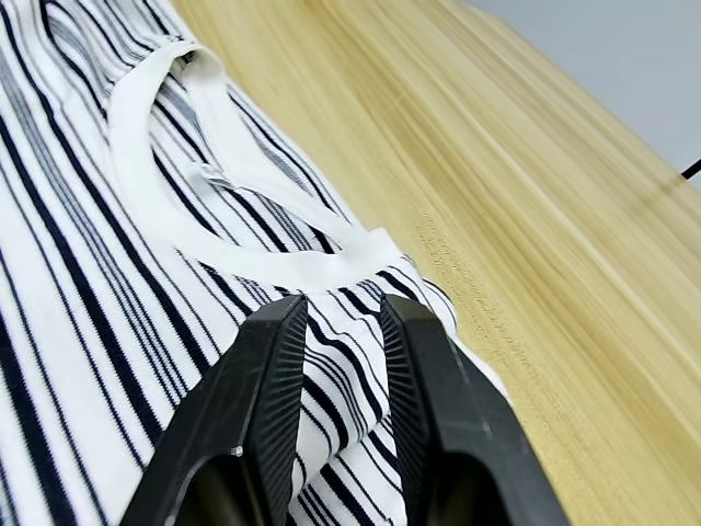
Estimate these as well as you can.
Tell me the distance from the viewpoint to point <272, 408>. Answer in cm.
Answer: It's about 6.3 cm away.
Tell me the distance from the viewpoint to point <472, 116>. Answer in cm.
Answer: It's about 32.3 cm away.
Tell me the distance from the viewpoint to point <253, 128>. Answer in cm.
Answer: It's about 18.4 cm away.
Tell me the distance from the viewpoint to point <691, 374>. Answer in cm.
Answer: It's about 21.5 cm away.
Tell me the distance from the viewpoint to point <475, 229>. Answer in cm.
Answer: It's about 21.5 cm away.
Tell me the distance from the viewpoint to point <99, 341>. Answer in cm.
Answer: It's about 9.9 cm away.
